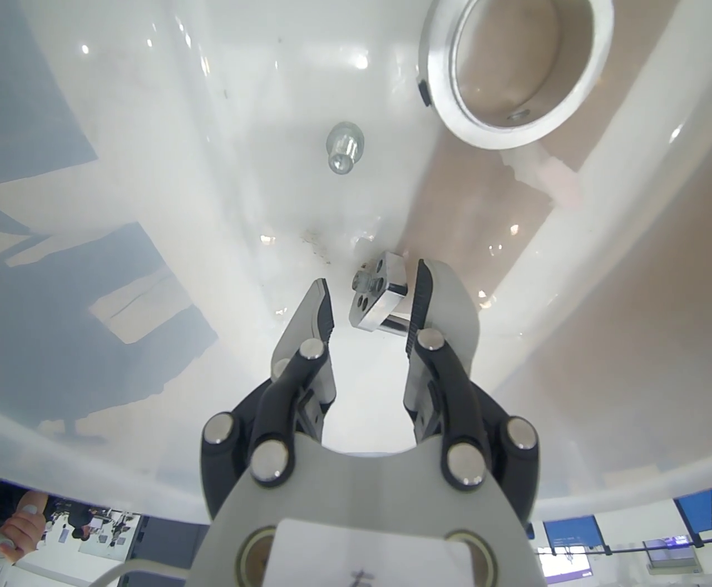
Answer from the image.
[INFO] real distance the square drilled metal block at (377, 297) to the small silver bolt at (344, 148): 6 centimeters
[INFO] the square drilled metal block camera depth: 12 centimeters
